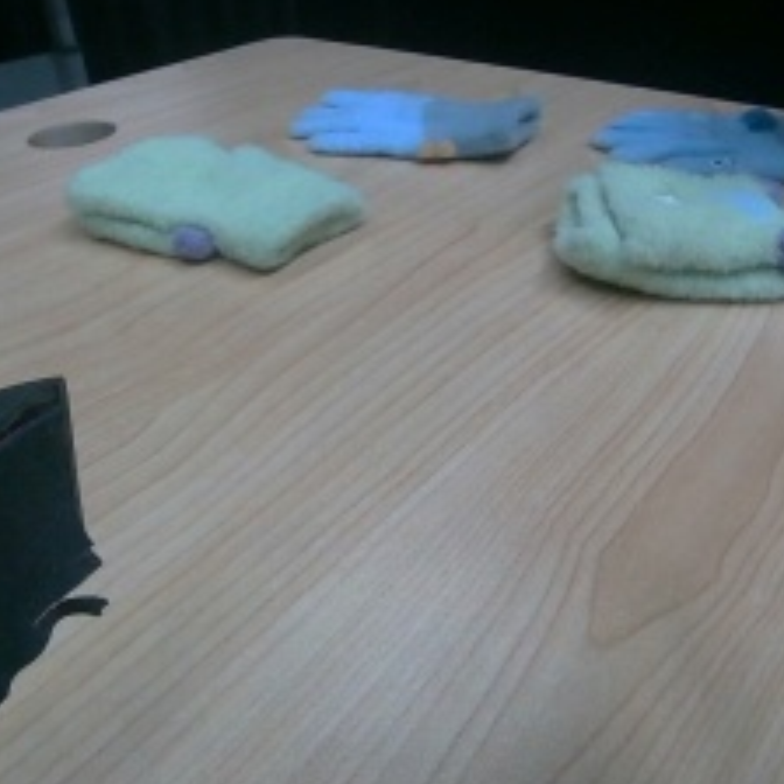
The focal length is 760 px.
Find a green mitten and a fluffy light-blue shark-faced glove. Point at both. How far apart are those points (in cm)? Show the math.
Green mitten: pixel (187, 201), depth: about 29.6 cm
Fluffy light-blue shark-faced glove: pixel (393, 124), depth: about 39.1 cm
Offset in the image plane: about 10.4 cm
Depth offset = 39.1 - 29.6 = 9.5 cm
Total distance = sqrt(offset in the image plane^2 + depth offset^2) = sqrt(10.4^2 + 9.5^2) = 14.1 cm
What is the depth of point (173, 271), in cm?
28.8
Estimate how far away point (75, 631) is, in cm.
15.6
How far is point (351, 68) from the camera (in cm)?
52.6
